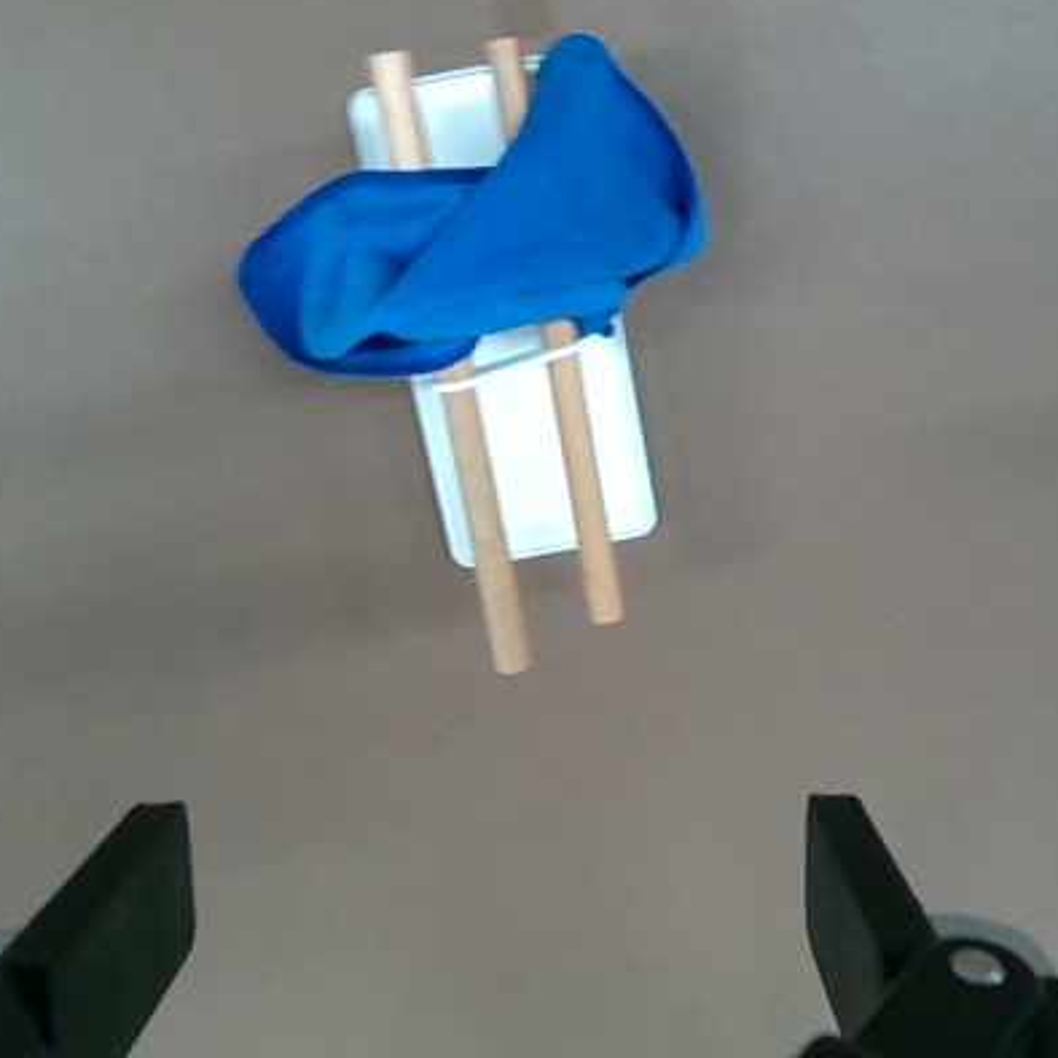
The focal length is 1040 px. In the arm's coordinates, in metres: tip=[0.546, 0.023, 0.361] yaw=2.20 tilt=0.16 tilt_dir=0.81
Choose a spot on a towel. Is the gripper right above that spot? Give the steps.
Towel: at (385, 277)
Going straight down, the gripper lands at: (527, 383)
Gap right in the picture ≈ -0.044 m
Gap up in the picture ≈ 0.065 m
Picture right, in the arm's axes = (cos(yaw), sin(yaw)) = (cos(2.20), sin(2.20)) = (-0.589, 0.808)
Picture up, in the arm's axes = (-sin(yaw), cos(yaw)) = (-0.808, -0.589)
Move = gap right × picture right + gap up × picture up = -0.044 × (-0.589, 0.808) + 0.065 × (-0.808, -0.589) = (-0.027, -0.074) m
Goal = tip + move = (0.546, 0.023) + (-0.027, -0.074) = (0.519, -0.051) m
Distance to move = √((-0.027)² + (-0.074)²) = 0.079 m
Lined up (within 0.02 m)? 0.079 ≥ 0.02, so no
